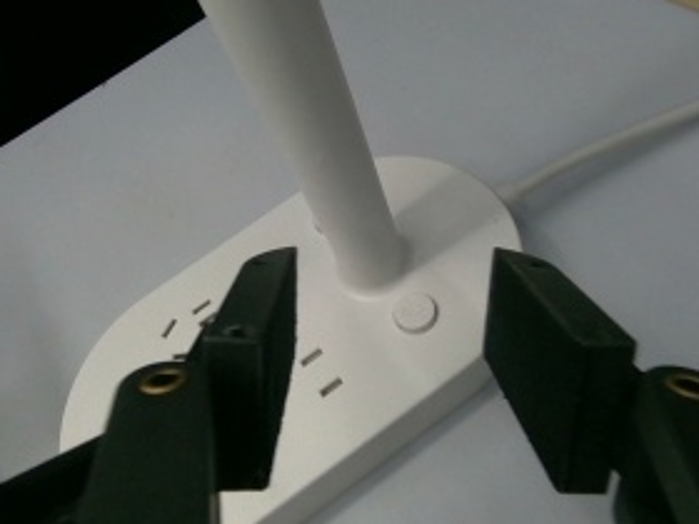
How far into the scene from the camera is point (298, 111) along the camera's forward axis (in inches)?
4.74

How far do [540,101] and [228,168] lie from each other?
159mm

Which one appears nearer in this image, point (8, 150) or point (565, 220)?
point (565, 220)

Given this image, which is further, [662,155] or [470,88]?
[470,88]

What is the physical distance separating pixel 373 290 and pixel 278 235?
48mm

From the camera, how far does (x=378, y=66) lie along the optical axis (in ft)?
0.978

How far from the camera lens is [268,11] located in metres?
0.100

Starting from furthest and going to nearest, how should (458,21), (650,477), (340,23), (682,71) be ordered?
(340,23) > (458,21) > (682,71) > (650,477)

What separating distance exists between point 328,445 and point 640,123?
179 mm

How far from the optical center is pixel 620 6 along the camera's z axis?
10.82 inches

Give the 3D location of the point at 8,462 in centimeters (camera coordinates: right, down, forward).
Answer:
(-14.4, 8.5, 22.6)

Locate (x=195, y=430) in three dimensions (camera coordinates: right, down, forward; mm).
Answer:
(-17, 19, 60)

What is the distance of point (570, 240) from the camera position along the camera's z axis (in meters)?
0.216

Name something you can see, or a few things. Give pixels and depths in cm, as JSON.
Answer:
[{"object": "round button", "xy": [415, 315], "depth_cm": 18.0}]

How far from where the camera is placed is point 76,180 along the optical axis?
309 mm

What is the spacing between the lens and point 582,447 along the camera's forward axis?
75 mm

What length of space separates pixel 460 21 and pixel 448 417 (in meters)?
0.219

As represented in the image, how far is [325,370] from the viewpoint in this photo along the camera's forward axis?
0.180 m
